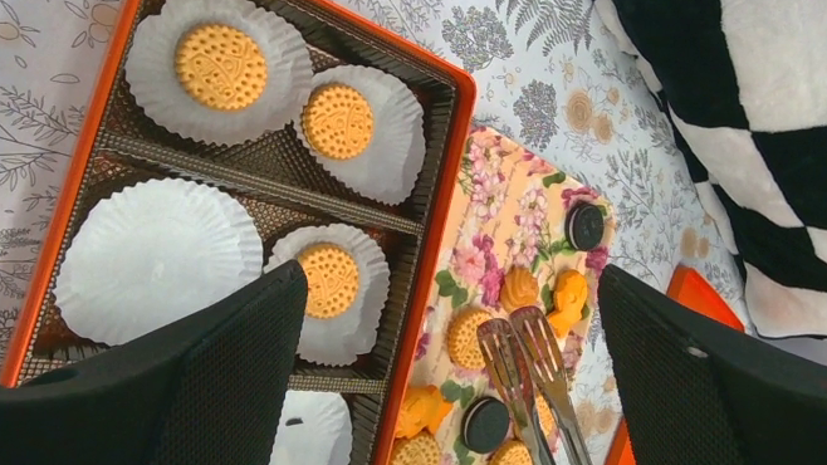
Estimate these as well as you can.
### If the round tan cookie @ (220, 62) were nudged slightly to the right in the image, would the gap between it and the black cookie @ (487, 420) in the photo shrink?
yes

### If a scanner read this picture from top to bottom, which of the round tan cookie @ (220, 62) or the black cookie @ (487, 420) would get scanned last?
the black cookie

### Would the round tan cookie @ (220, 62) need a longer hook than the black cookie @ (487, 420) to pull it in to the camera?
no

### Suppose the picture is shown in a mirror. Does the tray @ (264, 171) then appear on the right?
yes

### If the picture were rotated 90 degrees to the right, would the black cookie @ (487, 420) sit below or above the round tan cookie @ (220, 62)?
below

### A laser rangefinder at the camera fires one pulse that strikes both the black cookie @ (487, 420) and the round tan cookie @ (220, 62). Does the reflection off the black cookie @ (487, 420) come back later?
yes

